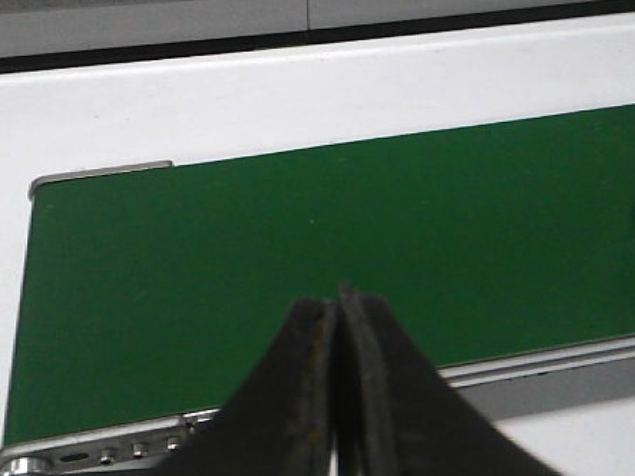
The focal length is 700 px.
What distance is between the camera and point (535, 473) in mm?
69

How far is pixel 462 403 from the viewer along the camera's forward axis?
0.08 metres

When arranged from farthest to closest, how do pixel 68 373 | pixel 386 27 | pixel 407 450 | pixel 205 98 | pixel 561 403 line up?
pixel 386 27 > pixel 205 98 > pixel 561 403 > pixel 68 373 > pixel 407 450

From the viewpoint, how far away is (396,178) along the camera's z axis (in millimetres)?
394

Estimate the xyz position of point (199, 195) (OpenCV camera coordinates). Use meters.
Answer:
(-0.065, -0.023, 0.389)

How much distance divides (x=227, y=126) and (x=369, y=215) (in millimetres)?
183

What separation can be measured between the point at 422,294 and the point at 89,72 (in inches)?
13.85

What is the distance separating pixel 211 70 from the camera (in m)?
0.56

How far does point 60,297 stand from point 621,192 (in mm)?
298

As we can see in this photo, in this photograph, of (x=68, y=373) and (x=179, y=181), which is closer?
(x=68, y=373)

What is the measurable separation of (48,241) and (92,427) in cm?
10.9

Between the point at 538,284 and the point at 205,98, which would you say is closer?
the point at 538,284

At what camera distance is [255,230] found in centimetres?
37.5

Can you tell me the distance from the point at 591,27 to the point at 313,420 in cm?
58.7

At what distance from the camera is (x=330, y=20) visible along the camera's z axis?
568mm

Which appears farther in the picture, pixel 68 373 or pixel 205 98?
pixel 205 98

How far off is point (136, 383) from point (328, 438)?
0.25 metres

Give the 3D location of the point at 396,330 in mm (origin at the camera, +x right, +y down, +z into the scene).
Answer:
(11, 13, 100)

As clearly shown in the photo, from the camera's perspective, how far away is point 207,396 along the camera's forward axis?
319mm

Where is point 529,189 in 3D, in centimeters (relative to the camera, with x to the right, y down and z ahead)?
(11.7, -2.7, 38.7)

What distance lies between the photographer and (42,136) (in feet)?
1.69

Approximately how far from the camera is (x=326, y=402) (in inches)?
3.49

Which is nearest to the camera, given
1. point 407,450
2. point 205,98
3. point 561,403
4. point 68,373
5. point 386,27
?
point 407,450
